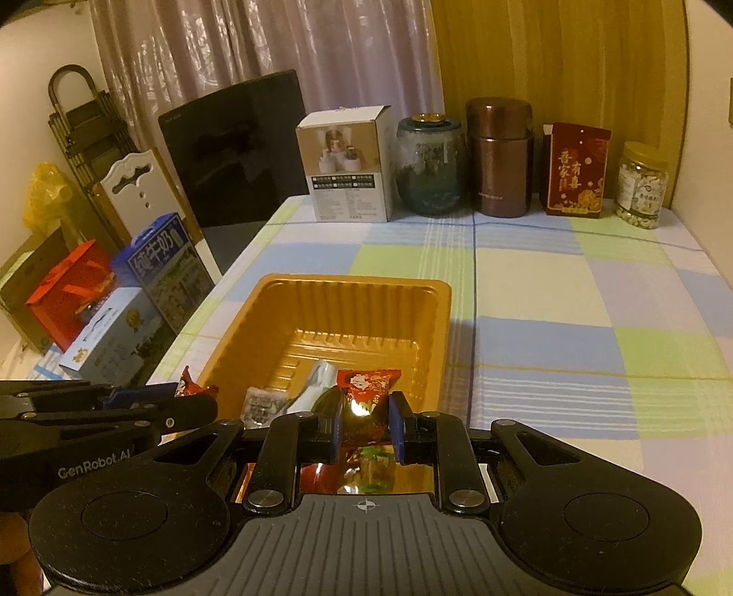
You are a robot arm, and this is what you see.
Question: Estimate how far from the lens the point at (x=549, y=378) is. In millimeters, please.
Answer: Maybe 302 millimeters.

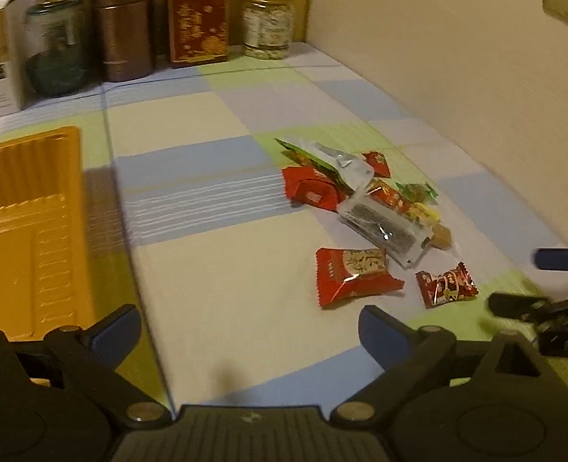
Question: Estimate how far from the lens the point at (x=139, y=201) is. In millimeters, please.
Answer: Maybe 335 millimeters.

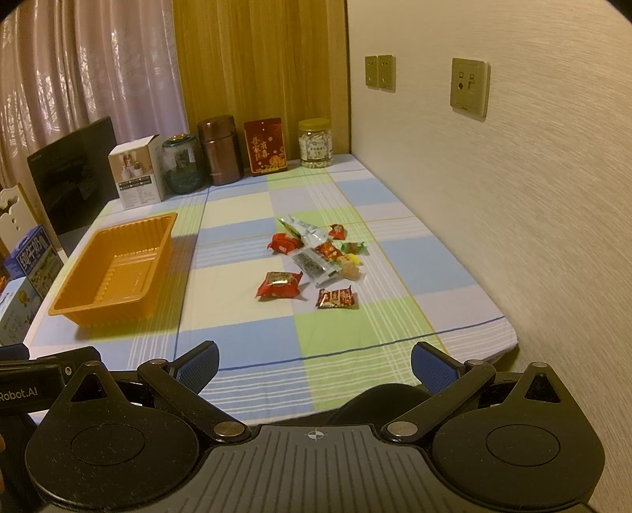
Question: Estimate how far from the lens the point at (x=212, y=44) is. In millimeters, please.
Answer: Maybe 622 millimeters.

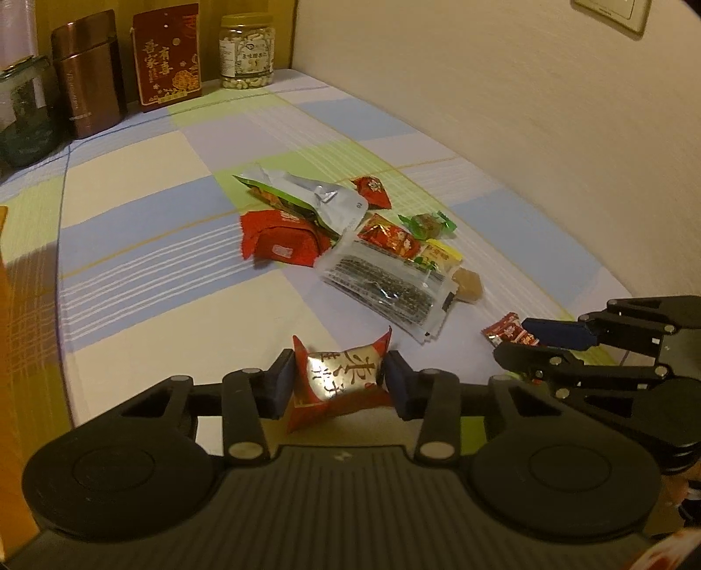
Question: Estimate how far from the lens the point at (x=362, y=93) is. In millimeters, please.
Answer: Maybe 491 millimeters.

